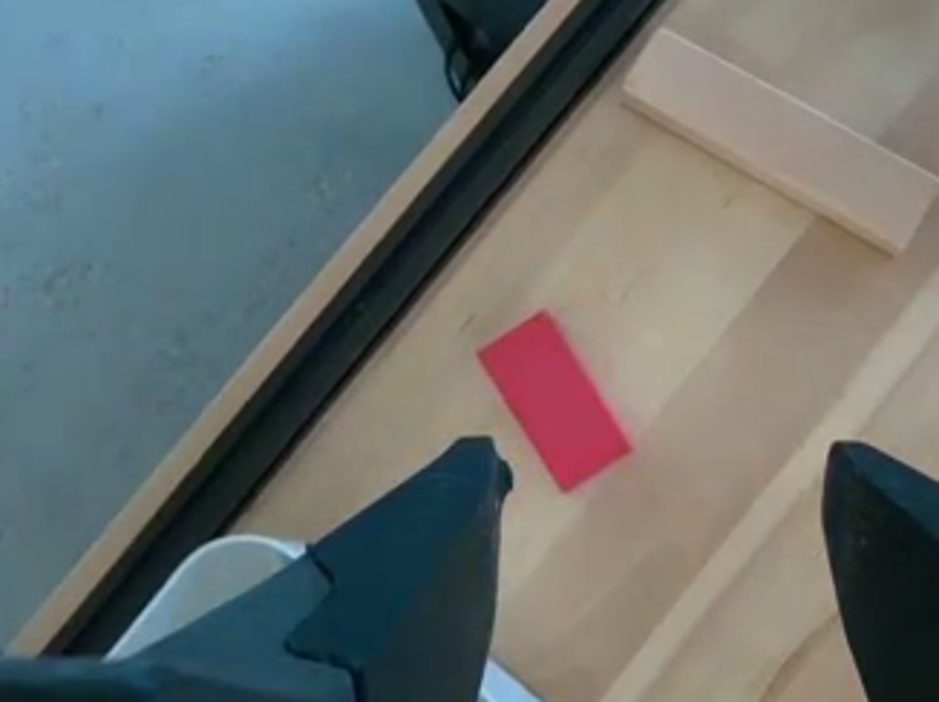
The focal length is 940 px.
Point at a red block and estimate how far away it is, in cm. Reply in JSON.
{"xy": [528, 361], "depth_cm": 34.0}
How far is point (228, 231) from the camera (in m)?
1.21
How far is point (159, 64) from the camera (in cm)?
126.4
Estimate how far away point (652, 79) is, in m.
0.35
